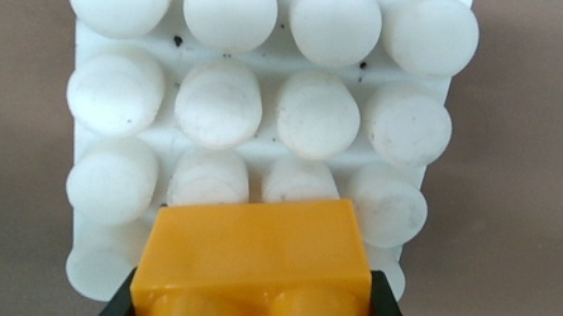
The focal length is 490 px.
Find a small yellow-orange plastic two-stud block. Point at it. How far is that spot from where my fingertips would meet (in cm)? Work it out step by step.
Where the fingertips would meet: at (259, 290), depth ≈ 16.4 cm
Small yellow-orange plastic two-stud block: at (244, 286), depth ≈ 12.5 cm
Forward = object depth - fingertip depth = 12.5 - 16.4 = -3.9 cm
Right of the fingertips ≈ -0.1 cm
Down from the fingertips ≈ -1.6 cm
Straight-line distance = sqrt(forward^2 + right^2 + down^2) = sqrt((-3.9)^2 + (-0.1)^2 + (-1.6)^2) = 4.2 cm
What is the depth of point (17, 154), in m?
0.17
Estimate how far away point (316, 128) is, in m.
0.16
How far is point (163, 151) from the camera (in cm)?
16.7
